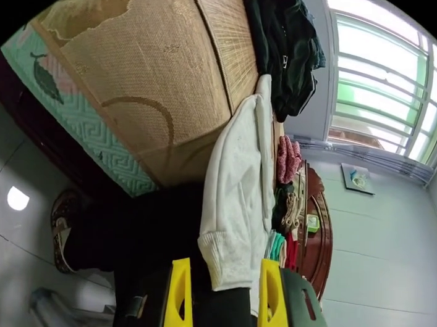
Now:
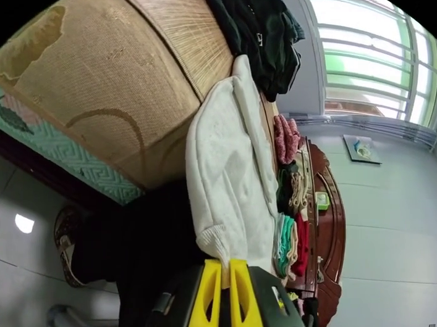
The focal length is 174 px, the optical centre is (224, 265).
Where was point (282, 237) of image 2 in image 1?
[271, 253]
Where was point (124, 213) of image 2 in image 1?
[134, 205]
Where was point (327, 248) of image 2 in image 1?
[312, 269]
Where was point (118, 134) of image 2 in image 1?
[151, 126]
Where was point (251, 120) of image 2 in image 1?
[264, 138]
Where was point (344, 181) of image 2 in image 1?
[336, 207]
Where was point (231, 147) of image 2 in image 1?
[248, 161]
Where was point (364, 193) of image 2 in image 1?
[354, 221]
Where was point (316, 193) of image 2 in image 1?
[308, 215]
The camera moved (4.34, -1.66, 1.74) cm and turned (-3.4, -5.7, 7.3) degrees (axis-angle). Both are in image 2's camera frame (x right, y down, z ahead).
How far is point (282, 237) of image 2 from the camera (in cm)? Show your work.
In image 1: (271, 253)
Lens distortion: small
Corrected for the turn = (271, 253) rotated by (3.4, 5.7, -7.3) degrees = (288, 235)
Shift in x = 288 - 282 = 6 px, too small to triangulate
Depth by eye: about 125.1 cm
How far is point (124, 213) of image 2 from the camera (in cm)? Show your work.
In image 1: (134, 205)
Lens distortion: too large to triangulate
Depth by eye: about 37.1 cm
